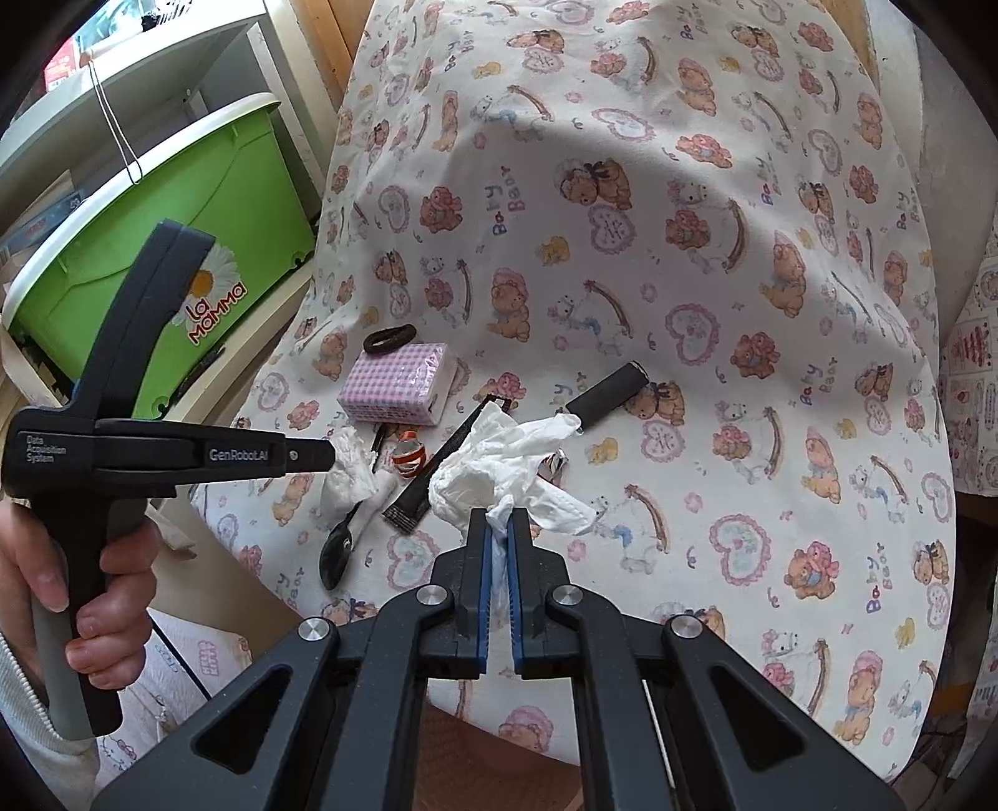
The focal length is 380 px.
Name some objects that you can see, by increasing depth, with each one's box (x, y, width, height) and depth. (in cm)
black plastic spoon: [318, 423, 71, 168], 19.0 cm
pink checkered tissue pack: [339, 343, 118, 82], 23.5 cm
black hair tie: [363, 324, 54, 31], 25.7 cm

